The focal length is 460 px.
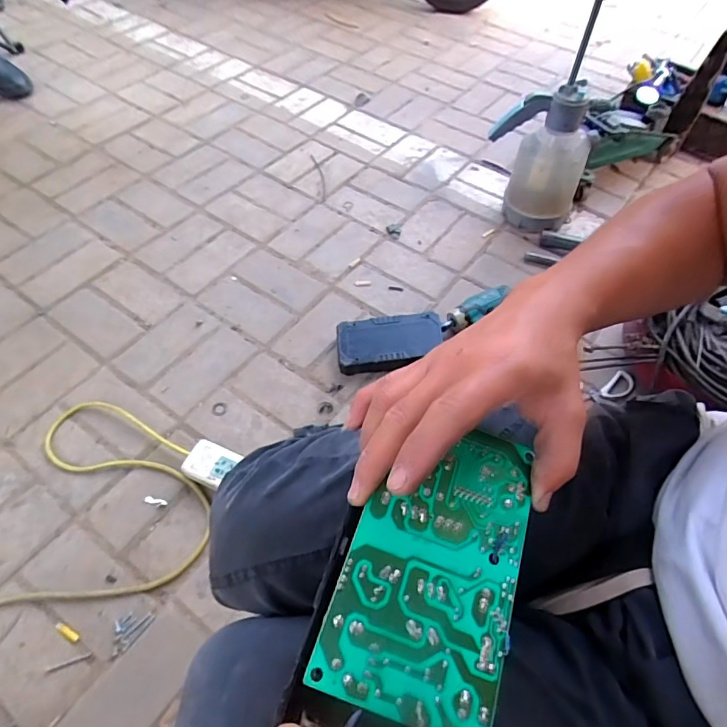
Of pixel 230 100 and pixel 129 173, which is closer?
pixel 129 173

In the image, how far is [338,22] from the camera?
154.6cm

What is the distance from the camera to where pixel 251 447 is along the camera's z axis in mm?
762

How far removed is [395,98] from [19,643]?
1.47m

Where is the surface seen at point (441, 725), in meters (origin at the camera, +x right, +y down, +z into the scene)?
(0.034, 0.158, 0.193)

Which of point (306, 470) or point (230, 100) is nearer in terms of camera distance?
point (306, 470)

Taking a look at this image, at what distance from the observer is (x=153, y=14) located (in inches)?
63.03

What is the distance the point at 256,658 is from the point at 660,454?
32.3 centimetres

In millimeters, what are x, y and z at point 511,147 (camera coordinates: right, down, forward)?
(377, -543, 1177)

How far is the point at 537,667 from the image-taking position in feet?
0.95

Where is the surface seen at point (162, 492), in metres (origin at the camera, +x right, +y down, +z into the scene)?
(-0.312, 0.203, 0.717)

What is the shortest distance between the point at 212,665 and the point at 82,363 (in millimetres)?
735

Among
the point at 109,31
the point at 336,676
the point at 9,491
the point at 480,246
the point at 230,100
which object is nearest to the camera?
the point at 336,676

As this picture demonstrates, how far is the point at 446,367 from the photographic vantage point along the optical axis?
0.808 feet

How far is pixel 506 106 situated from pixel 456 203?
1.626ft

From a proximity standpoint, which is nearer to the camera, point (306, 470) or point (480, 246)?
point (306, 470)

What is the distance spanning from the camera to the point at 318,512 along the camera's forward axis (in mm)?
310

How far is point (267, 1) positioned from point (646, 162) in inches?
53.10

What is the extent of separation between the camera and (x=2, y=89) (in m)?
1.30

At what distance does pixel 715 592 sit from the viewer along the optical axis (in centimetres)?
25.8

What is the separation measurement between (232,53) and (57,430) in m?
1.30

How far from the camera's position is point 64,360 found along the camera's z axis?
855 millimetres

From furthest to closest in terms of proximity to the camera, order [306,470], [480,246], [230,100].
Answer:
[230,100] > [480,246] > [306,470]
